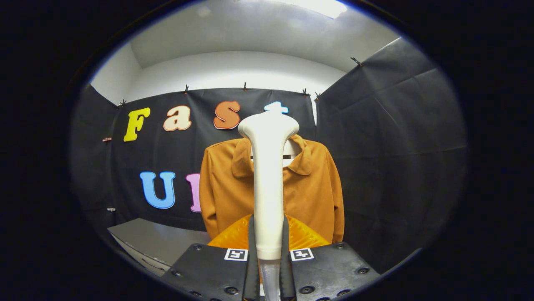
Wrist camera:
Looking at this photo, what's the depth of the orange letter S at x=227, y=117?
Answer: 37.7 in
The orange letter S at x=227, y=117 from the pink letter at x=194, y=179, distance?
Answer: 22.1 in
